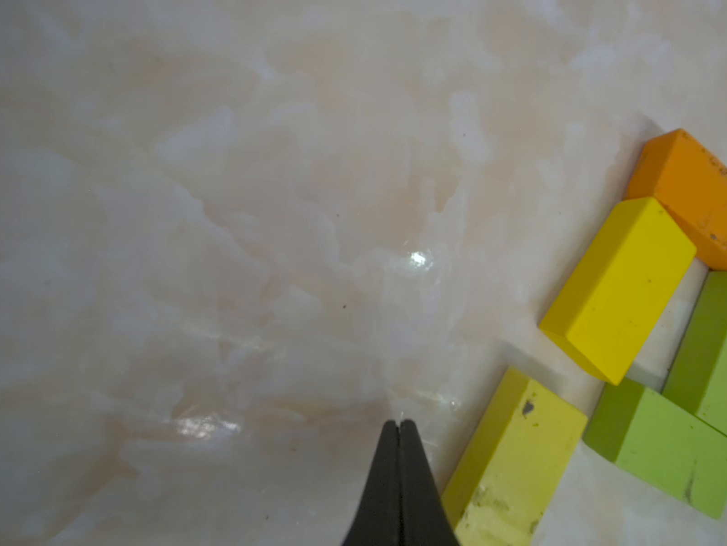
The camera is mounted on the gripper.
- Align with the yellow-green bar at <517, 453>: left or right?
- right
